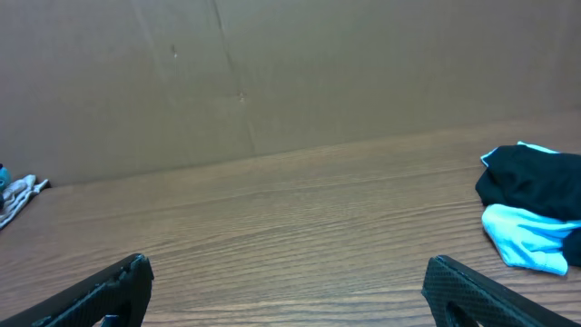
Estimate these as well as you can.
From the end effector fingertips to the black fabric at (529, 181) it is 14.5 in.
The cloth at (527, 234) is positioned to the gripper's right.
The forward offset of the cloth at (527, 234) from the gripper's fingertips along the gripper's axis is 6.5 in.
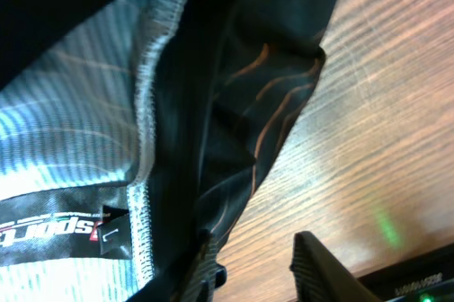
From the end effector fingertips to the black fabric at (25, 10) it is 3.6 in.
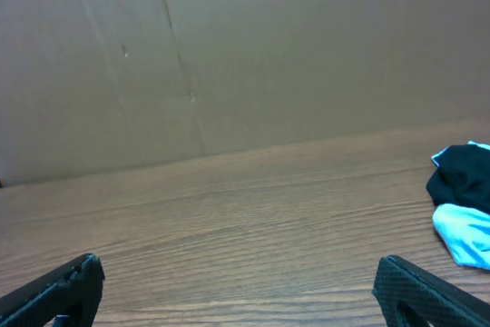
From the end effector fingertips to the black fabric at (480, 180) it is 14.5 in.
